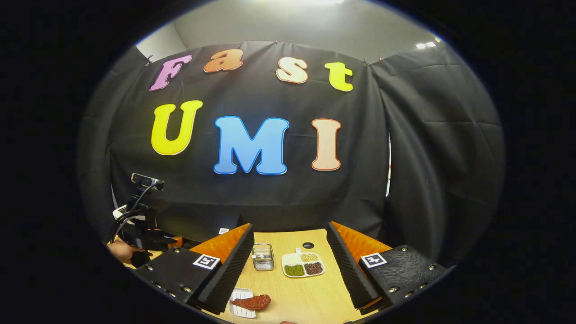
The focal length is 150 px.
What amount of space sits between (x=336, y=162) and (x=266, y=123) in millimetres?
425

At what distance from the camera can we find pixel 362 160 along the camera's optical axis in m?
0.750

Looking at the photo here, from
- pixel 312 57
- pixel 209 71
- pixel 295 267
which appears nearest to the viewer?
pixel 295 267

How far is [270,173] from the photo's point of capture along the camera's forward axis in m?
0.667

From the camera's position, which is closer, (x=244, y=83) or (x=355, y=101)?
(x=244, y=83)

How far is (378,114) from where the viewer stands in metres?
0.737

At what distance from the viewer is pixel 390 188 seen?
68.3cm

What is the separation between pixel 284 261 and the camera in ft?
1.399

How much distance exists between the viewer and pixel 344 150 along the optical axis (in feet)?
2.445

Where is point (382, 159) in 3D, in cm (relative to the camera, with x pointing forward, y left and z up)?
(73.3, -56.1, 3.9)

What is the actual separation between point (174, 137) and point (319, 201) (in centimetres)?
83.0

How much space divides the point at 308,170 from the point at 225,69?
0.766 metres

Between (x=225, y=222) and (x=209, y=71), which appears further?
(x=209, y=71)

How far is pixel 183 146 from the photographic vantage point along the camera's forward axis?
54.5cm

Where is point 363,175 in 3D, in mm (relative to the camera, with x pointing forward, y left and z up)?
(747, -426, -65)

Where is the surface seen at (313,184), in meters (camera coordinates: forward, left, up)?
(0.715, -0.123, -0.107)

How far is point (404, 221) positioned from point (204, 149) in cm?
110.0

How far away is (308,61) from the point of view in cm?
66.9

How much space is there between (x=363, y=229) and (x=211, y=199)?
0.858m

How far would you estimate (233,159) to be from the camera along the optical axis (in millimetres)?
625

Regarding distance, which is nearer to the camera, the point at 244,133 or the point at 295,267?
the point at 295,267

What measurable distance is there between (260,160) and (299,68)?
25.46 inches

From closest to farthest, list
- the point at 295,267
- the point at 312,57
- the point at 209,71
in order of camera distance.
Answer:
1. the point at 295,267
2. the point at 209,71
3. the point at 312,57
